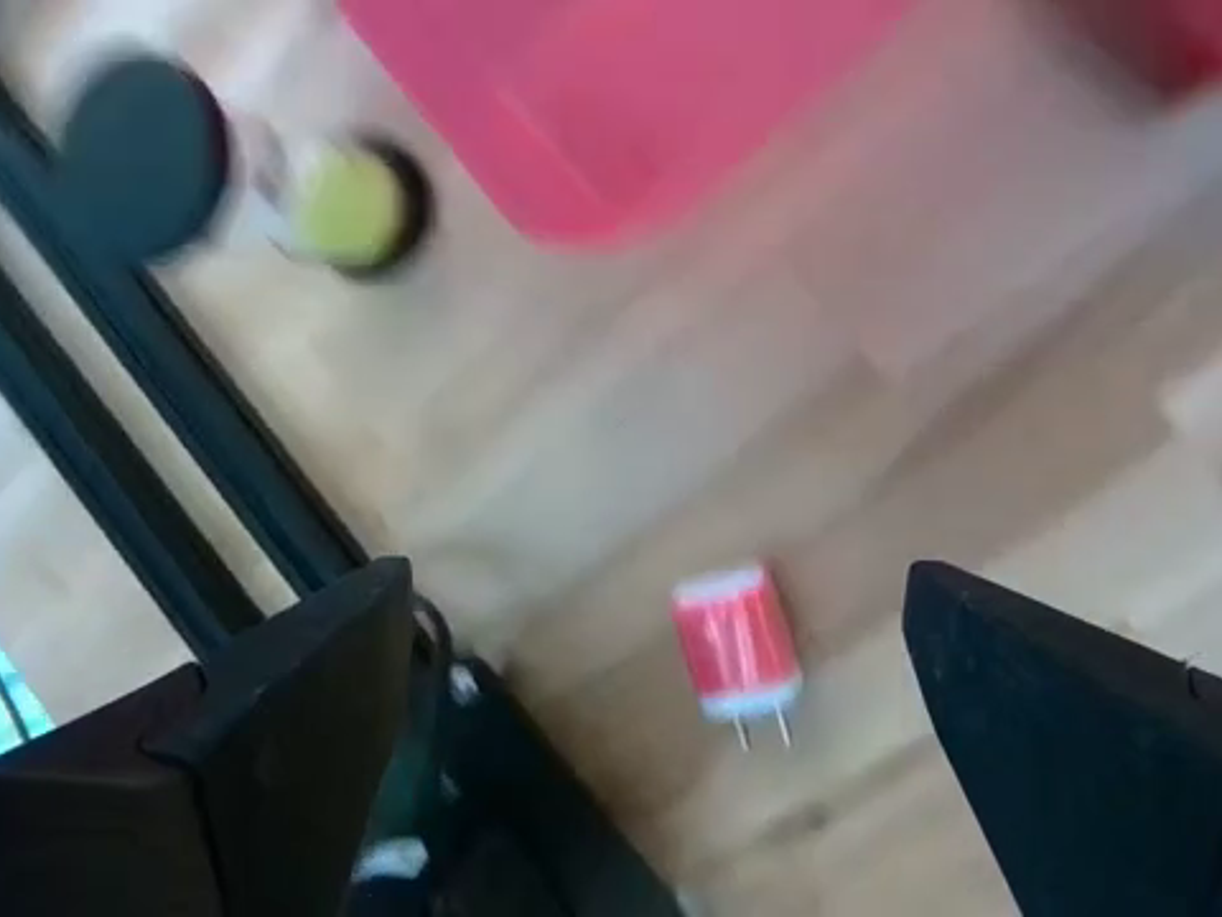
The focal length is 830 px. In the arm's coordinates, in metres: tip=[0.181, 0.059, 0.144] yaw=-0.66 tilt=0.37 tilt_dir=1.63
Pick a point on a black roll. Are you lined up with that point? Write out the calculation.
Black roll: pixel (143, 154)
Where the gripper would land: (735, 494)
Error right in the image: about -0.121 m
Error up in the image: about 0.082 m
Image right, in the arm's axes = (cos(yaw), sin(yaw)) = (cos(-0.66), sin(-0.66)) = (0.790, -0.613)
Image up, in the arm's axes = (-sin(yaw), cos(yaw)) = (0.613, 0.790)
Move = error right * image right + error up * image up = -0.121 * (0.790, -0.613) + 0.082 * (0.613, 0.790) = (-0.045, 0.139) m
New position = tip + move = (0.181, 0.059) + (-0.045, 0.139) = (0.136, 0.198) m
Length of the move = sqrt((-0.045)^2 + 0.139^2) = 0.146 m
Lined up (within 0.02 m)? 0.146 >= 0.02, so no
